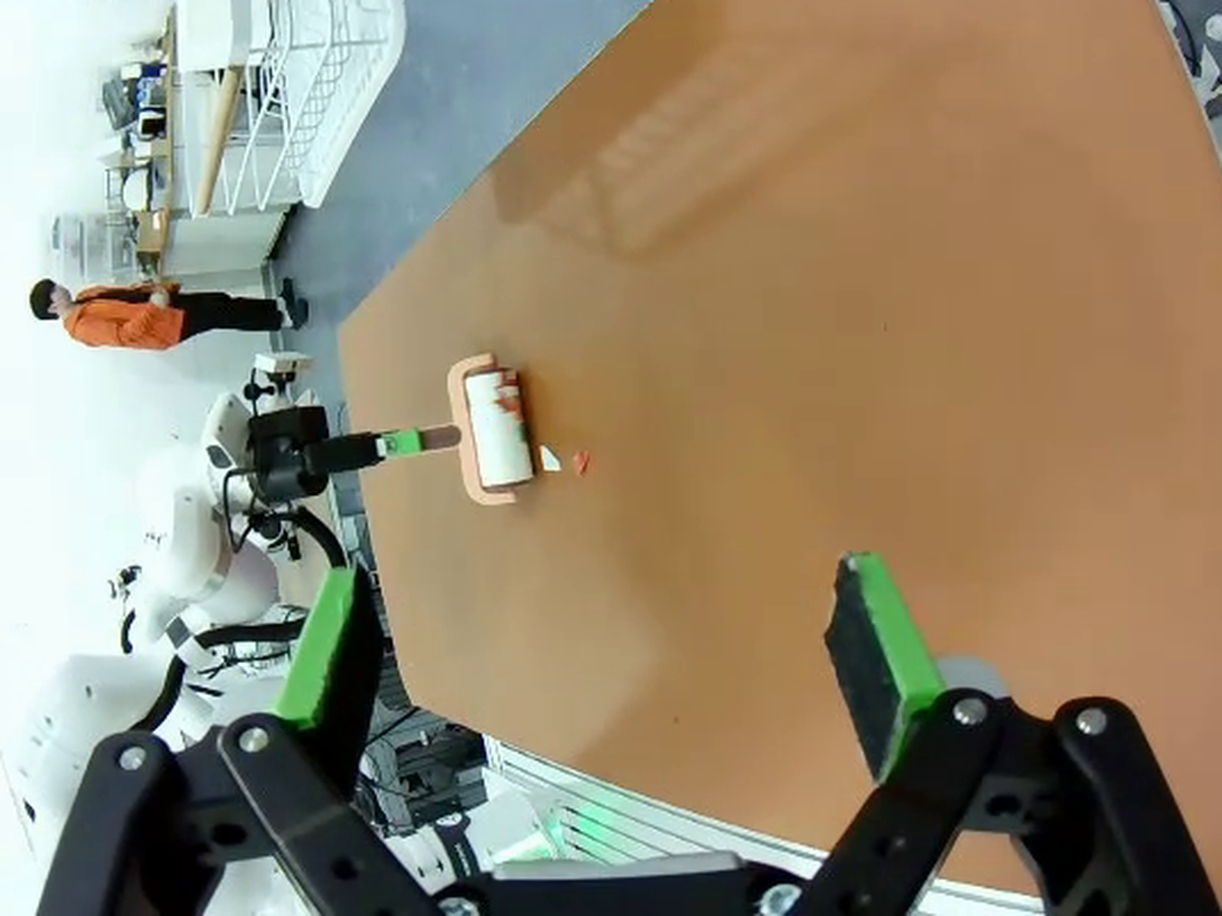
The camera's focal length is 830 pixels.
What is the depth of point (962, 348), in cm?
39.1
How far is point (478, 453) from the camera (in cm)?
75.2
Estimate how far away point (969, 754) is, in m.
0.085
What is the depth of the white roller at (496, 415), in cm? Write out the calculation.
True span: about 10.3 cm
Opposite edges: (489, 374), (508, 484)
Span in the image = sqrt((508 - 489)^2 + (484 - 374)^2) = 112 px
Distance from the camera = focal length * true span / span in the image = 830 * 10.3 / 112 = 76.3 cm
